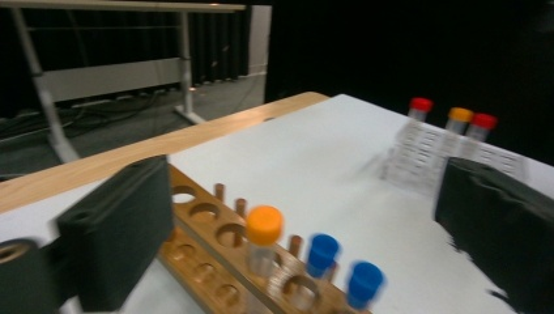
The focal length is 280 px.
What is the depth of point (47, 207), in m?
0.311
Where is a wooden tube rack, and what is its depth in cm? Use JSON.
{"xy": [214, 271], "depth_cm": 24.9}
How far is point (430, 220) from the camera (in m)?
0.360
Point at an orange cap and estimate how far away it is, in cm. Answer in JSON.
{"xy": [264, 219], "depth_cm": 15.3}
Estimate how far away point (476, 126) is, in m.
0.338
